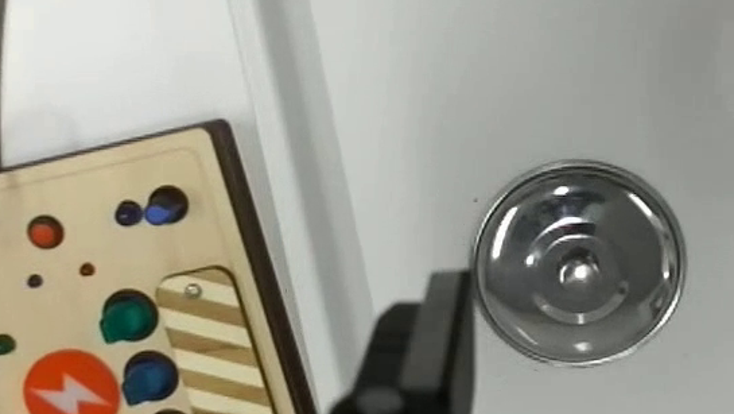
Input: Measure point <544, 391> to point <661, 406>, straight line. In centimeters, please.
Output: 5.4 centimeters
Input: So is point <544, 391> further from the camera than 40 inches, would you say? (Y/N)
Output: N
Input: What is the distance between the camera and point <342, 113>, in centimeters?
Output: 42.8 centimeters
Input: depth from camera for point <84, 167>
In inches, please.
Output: 16.9 inches
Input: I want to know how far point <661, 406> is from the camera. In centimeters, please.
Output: 43.4 centimeters
